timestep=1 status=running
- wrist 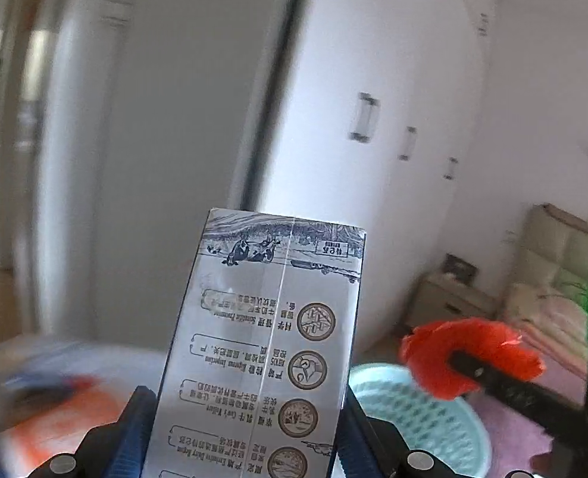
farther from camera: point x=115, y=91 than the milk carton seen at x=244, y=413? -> Yes.
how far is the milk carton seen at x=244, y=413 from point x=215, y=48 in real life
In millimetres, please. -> Approx. 757 mm.
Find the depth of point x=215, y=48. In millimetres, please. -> Approx. 683 mm.
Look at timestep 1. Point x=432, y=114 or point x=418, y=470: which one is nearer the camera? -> Point x=418, y=470.
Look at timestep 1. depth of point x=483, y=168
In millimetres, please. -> Approx. 2210 mm.
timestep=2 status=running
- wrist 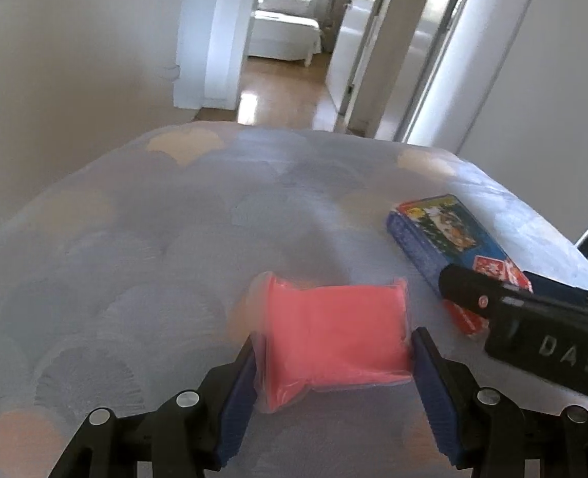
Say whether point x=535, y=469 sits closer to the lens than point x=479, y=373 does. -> Yes.
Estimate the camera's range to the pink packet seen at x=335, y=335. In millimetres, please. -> Approx. 108 mm.
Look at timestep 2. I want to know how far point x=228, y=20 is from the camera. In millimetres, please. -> Approx. 1627 mm.
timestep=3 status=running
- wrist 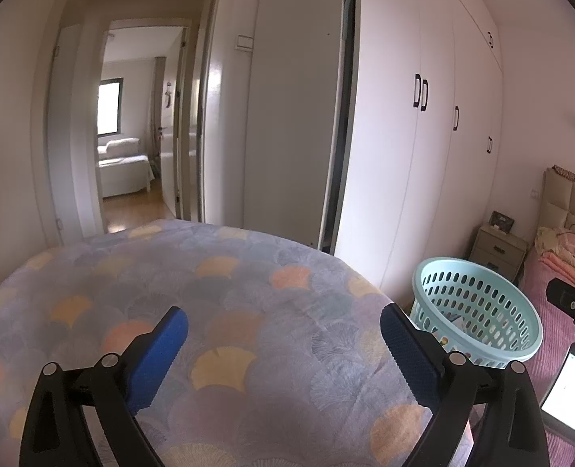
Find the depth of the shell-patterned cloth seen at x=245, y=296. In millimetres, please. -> Approx. 259 mm.
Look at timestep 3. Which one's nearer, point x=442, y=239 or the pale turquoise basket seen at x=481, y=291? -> The pale turquoise basket seen at x=481, y=291.
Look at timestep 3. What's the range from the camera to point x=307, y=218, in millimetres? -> Approx. 731 mm.
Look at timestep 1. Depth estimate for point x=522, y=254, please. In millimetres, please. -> Approx. 1961 mm.
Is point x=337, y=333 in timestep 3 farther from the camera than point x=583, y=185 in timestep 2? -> No.
